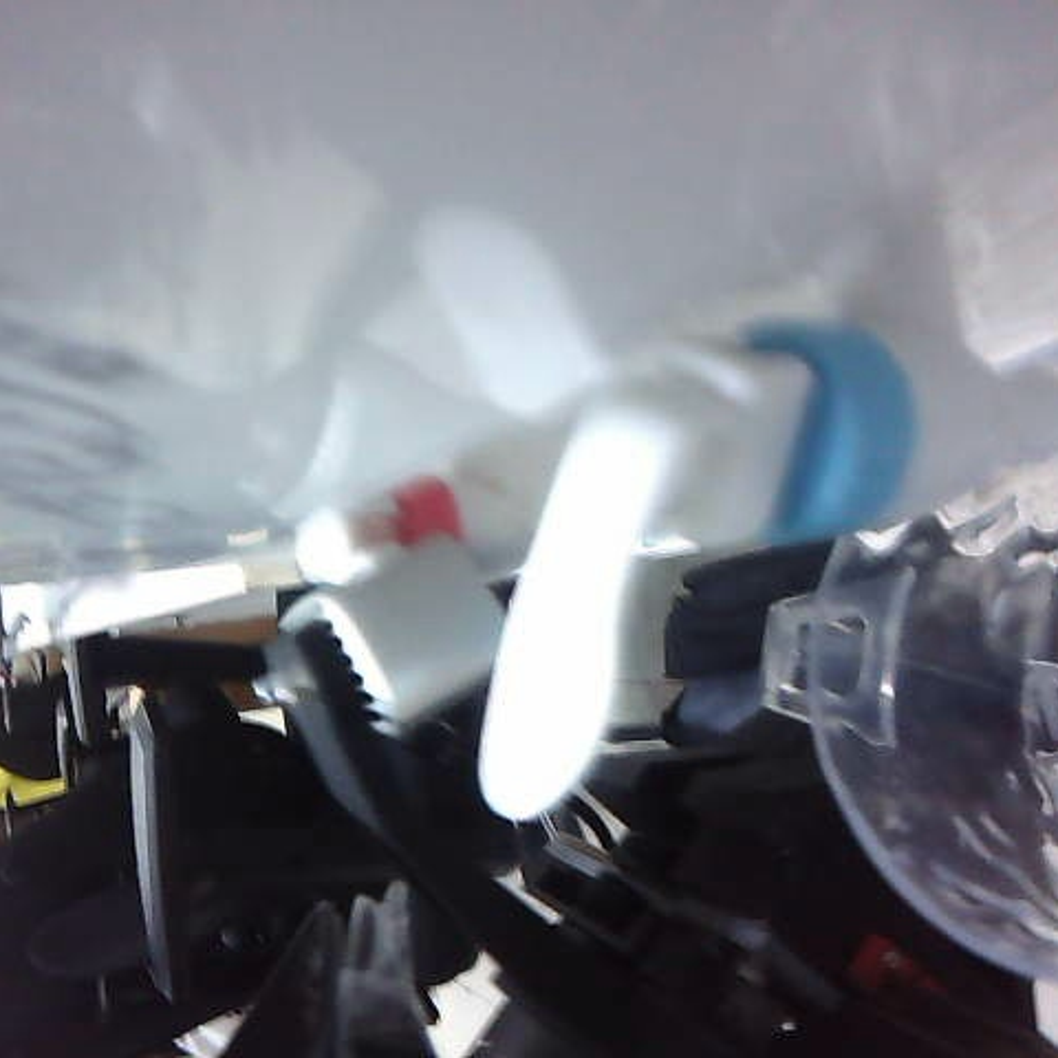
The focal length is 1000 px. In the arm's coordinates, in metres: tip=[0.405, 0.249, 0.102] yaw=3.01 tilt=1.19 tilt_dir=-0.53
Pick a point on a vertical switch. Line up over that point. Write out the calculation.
Vertical switch: at (565, 618)
Going straight down, the gripper lands at: (620, 855)
Error right in the picture ≈ -0.009 m
Error up in the picture ≈ 0.024 m
Picture right, in the arm's axes = (cos(yaw), sin(yaw)) = (cos(3.01), sin(3.01)) = (-0.991, 0.131)
Picture up, in the arm's axes = (-sin(yaw), cos(yaw)) = (-0.131, -0.991)
Move = error right × picture right + error up × picture up = -0.009 × (-0.991, 0.131) + 0.024 × (-0.131, -0.991) = (0.006, -0.025) m
Goal = tip + move = (0.405, 0.249) + (0.006, -0.025) = (0.411, 0.224) m
Length of the move = √(0.006² + (-0.025)²) = 0.026 m
Already lined up (within 0.02 m)? 0.026 ≥ 0.02, so no
